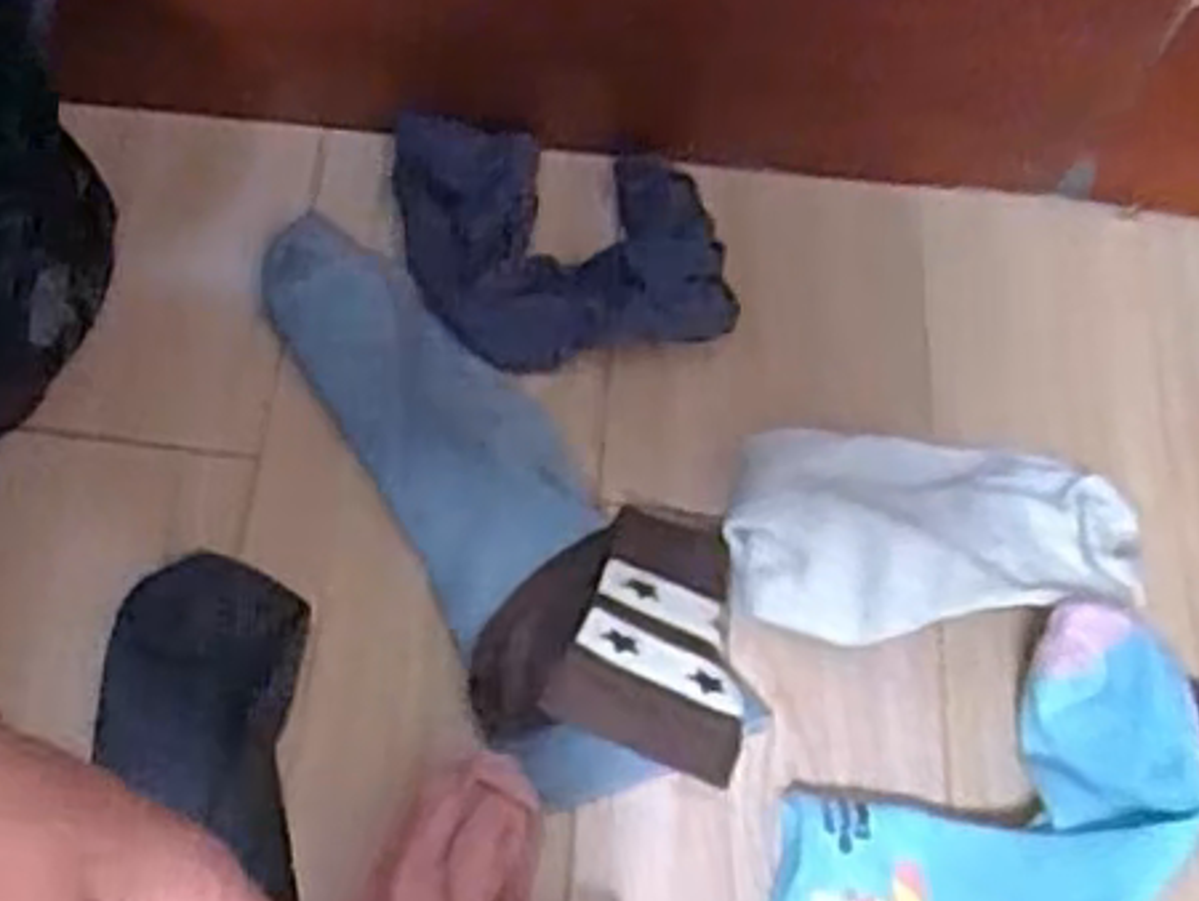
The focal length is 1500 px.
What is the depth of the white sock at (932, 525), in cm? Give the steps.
Edge pixels: (723, 533), (1139, 533)
Actual span ≈ 14.4 cm
Apparent span = 1139 − 723 = 416 px
Depth = focal length × actual span ÷ apparent span = 1500 × 14.4 ÷ 416 = 51.9 cm
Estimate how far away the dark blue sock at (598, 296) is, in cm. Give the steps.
Edge pixels: (398, 229), (735, 295)
Actual span ≈ 13.4 cm
Apparent span = √((735 − 398)² + (295 − 229)²) = 343 px
Depth = focal length × actual span ÷ apparent span = 1500 × 13.4 ÷ 343 = 58.6 cm
